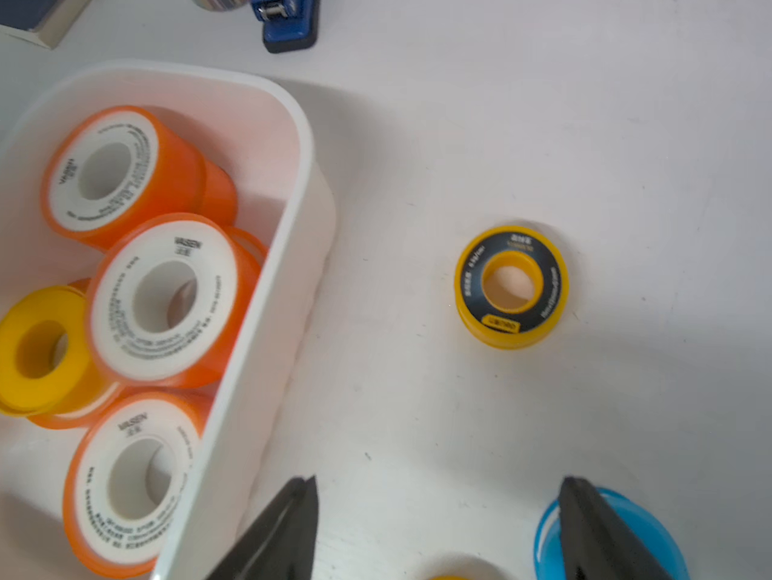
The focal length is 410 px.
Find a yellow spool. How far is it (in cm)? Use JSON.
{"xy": [32, 383], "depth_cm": 18.4}
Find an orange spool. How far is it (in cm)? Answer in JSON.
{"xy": [173, 284], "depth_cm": 18.5}
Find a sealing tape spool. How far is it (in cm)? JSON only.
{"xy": [125, 173], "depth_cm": 21.0}
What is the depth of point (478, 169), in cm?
23.7
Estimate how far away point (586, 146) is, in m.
0.233
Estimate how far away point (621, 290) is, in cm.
20.6
